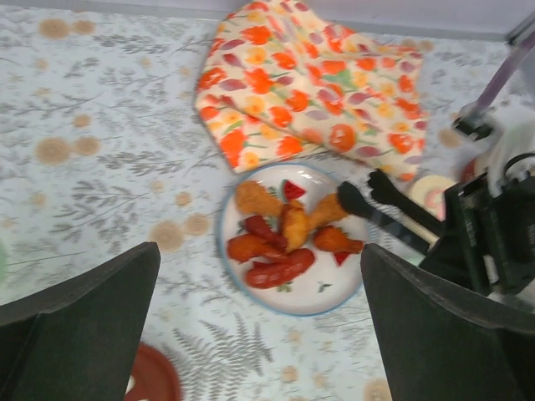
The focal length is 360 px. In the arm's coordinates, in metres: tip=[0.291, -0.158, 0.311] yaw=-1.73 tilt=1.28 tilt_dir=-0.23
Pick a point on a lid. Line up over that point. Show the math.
Lid: at (154, 382)
Where the gripper would land: (202, 318)
Gap right in the picture ≈ -0.047 m
Gap up in the picture ≈ -0.066 m
Picture right, in the arm's axes = (cos(yaw), sin(yaw)) = (cos(-1.73), sin(-1.73)) = (-0.159, -0.987)
Picture up, in the arm's axes = (-sin(yaw), cos(yaw)) = (0.987, -0.159)
Move = gap right × picture right + gap up × picture up = -0.047 × (-0.159, -0.987) + (-0.066) × (0.987, -0.159) = (-0.058, 0.057) m
New position = tip + move = (0.291, -0.158) + (-0.058, 0.057) = (0.233, -0.101) m
Distance to move = √((-0.058)² + 0.057²) = 0.081 m
Already lined up (within 0.02 m)? 0.081 ≥ 0.02, so no
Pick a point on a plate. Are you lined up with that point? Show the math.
Plate: at (322, 288)
Where the gripper would land: (202, 318)
Gap right in the picture ≈ 0.148 m
Gap up in the picture ≈ 0.040 m
Picture right, in the arm's axes = (cos(yaw), sin(yaw)) = (cos(-1.73), sin(-1.73)) = (-0.159, -0.987)
Picture up, in the arm's axes = (-sin(yaw), cos(yaw)) = (0.987, -0.159)
Move = gap right × picture right + gap up × picture up = 0.148 × (-0.159, -0.987) + 0.040 × (0.987, -0.159) = (0.016, -0.152) m
New position = tip + move = (0.291, -0.158) + (0.016, -0.152) = (0.307, -0.310) m
Distance to move = √(0.016² + (-0.152)²) = 0.153 m
Lined up (within 0.02 m)? 0.153 ≥ 0.02, so no
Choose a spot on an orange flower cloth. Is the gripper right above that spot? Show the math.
Orange flower cloth: at (307, 92)
Where the gripper would land: (202, 318)
Gap right in the picture ≈ 0.120 m
Gap up in the picture ≈ 0.304 m
Picture right, in the arm's axes = (cos(yaw), sin(yaw)) = (cos(-1.73), sin(-1.73)) = (-0.159, -0.987)
Picture up, in the arm's axes = (-sin(yaw), cos(yaw)) = (0.987, -0.159)
Move = gap right × picture right + gap up × picture up = 0.120 × (-0.159, -0.987) + 0.304 × (0.987, -0.159) = (0.281, -0.167) m
New position = tip + move = (0.291, -0.158) + (0.281, -0.167) = (0.572, -0.325) m
Distance to move = √(0.281² + (-0.167)²) = 0.327 m
Lined up (within 0.02 m)? 0.327 ≥ 0.02, so no
